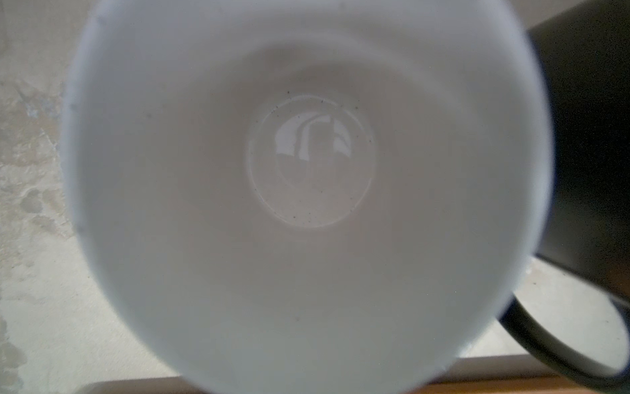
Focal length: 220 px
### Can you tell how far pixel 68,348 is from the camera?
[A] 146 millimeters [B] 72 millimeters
[A]

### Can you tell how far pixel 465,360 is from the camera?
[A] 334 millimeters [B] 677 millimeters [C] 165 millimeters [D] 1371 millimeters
[C]

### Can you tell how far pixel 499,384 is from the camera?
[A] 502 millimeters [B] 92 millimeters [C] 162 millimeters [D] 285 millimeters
[C]

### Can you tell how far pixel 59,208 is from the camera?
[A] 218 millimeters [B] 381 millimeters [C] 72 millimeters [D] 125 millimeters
[D]

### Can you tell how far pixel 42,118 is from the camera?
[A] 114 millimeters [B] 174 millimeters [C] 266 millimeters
[A]

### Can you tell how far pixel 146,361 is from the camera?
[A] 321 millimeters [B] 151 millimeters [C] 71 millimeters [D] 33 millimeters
[B]

